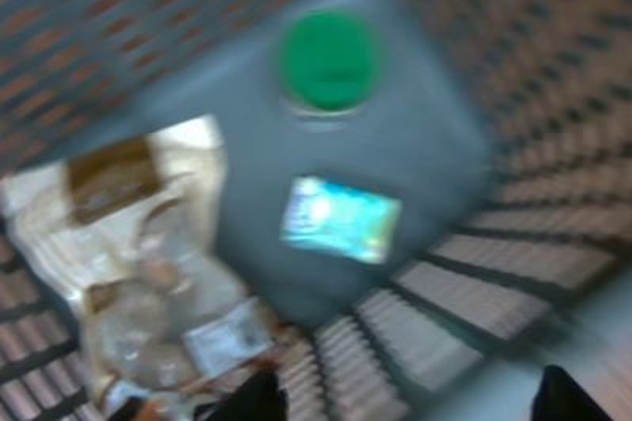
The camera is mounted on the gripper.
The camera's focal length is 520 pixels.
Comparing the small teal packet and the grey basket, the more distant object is the small teal packet.
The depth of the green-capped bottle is 35 cm.
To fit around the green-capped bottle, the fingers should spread 7 cm.
